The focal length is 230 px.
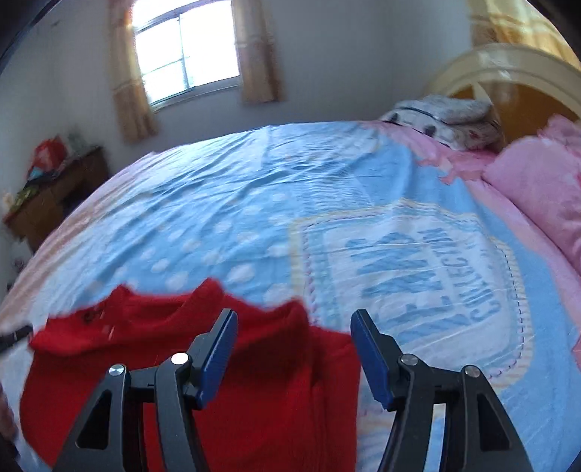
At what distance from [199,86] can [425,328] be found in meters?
2.113

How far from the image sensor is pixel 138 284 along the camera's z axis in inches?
10.36

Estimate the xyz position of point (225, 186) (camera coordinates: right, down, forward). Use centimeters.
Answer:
(-13.7, -10.7, 47.5)

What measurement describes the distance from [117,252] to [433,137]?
106.5 centimetres

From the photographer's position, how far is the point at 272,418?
11.7 cm

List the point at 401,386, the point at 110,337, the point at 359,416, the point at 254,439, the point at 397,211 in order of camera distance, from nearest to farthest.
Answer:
the point at 401,386 < the point at 254,439 < the point at 359,416 < the point at 110,337 < the point at 397,211

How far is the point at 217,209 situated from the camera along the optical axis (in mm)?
389

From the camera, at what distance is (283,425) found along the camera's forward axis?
10.7 centimetres

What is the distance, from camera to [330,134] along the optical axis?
0.786 meters

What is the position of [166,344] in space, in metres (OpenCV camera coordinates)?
(-0.121, 0.102, 0.182)

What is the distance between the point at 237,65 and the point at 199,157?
4.234ft

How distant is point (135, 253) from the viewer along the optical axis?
1.062ft

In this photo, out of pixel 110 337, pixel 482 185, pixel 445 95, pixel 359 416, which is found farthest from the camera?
pixel 445 95

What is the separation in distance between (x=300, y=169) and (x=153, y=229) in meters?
0.332

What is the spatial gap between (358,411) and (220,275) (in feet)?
0.658

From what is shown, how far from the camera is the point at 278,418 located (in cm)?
11.6

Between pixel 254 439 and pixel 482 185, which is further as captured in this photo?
pixel 482 185

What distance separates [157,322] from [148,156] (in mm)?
1232

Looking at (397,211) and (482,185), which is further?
(482,185)

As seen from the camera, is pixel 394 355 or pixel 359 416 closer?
pixel 394 355

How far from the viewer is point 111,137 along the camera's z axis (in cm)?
160.2

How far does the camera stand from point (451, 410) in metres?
0.048

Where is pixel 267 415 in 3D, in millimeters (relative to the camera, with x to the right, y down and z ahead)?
(-16, 118, 119)
